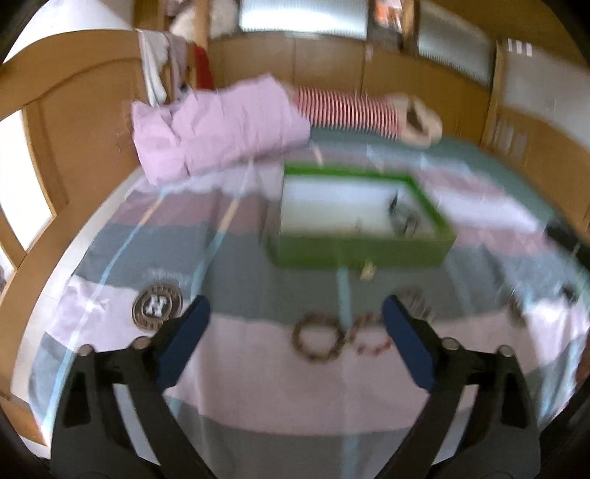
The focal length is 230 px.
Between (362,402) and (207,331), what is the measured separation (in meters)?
0.194

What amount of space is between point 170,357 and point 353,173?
17.36 inches

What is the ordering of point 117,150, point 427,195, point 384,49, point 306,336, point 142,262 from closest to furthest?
point 306,336 < point 142,262 < point 427,195 < point 117,150 < point 384,49

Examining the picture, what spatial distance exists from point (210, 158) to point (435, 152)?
3.063ft

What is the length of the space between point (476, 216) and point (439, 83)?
43.40 inches

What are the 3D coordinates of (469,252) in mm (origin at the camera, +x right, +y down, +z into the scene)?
(352, 38, 356)

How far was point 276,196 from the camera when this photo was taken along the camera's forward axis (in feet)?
1.523

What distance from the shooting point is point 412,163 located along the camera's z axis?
67.7cm

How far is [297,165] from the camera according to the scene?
428 mm

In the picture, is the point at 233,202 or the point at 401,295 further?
the point at 233,202

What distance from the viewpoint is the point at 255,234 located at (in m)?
0.375

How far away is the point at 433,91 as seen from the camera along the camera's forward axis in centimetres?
100.2

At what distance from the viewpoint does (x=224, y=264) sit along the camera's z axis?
1.052 ft

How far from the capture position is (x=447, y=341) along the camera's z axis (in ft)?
0.212

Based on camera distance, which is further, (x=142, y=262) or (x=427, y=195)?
(x=427, y=195)

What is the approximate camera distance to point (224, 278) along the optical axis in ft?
0.990

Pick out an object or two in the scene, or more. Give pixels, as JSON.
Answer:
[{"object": "brown bead bracelet", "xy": [318, 341]}]

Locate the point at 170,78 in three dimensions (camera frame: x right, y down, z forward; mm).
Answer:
(-457, -571, 591)
